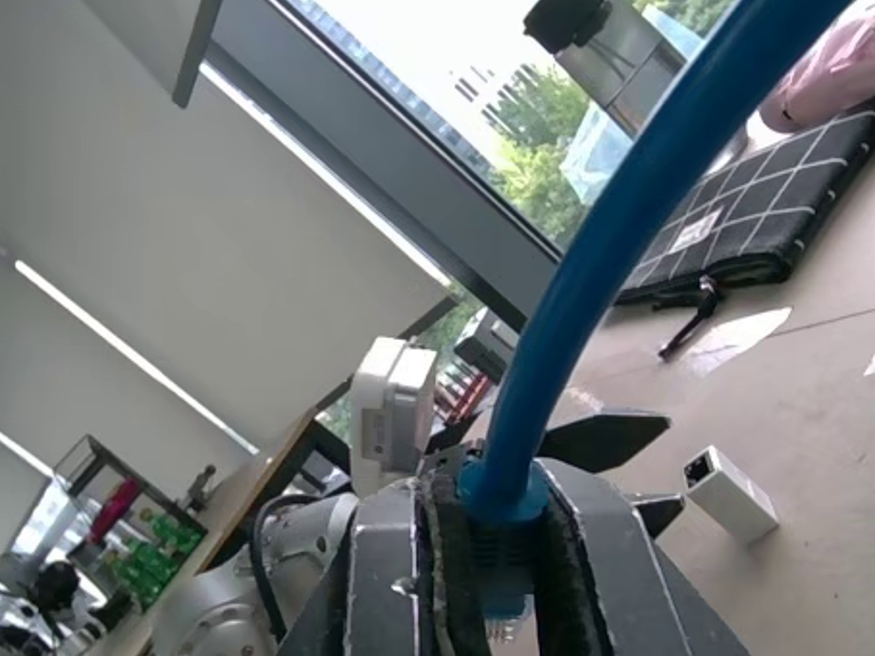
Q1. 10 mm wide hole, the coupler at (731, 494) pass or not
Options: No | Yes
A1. No

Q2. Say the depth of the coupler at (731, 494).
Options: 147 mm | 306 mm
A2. 306 mm

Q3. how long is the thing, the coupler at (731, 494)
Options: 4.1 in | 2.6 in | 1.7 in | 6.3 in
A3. 1.7 in

